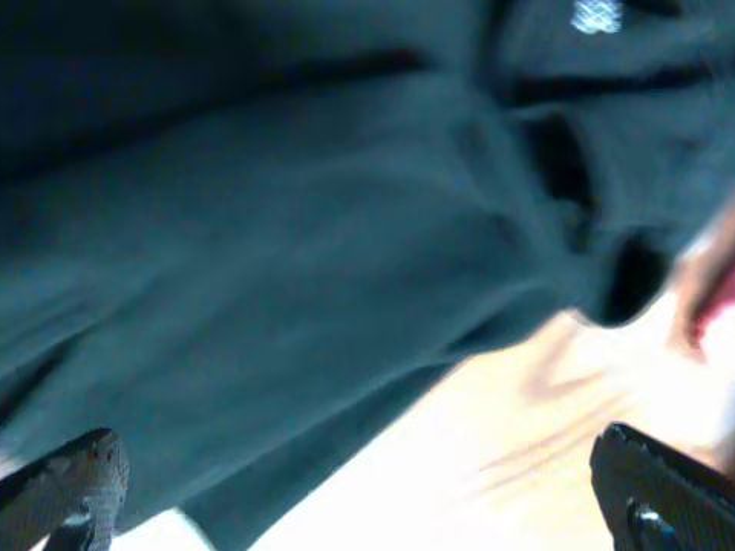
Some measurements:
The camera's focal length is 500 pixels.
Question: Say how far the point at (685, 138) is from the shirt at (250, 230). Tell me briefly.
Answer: Estimated: 189 millimeters.

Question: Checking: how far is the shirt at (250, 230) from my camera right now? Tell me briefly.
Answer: 172 millimeters.

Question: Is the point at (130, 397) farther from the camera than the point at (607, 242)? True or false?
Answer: False.

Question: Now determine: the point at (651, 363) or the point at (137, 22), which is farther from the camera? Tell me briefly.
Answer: That would be the point at (651, 363).

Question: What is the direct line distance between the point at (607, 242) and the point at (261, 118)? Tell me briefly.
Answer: It comes to 157 millimeters.

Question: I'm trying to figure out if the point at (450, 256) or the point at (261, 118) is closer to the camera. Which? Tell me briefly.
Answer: The point at (261, 118), by the look of it.

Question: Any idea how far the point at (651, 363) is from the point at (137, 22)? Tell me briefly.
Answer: Looks like 303 millimeters.

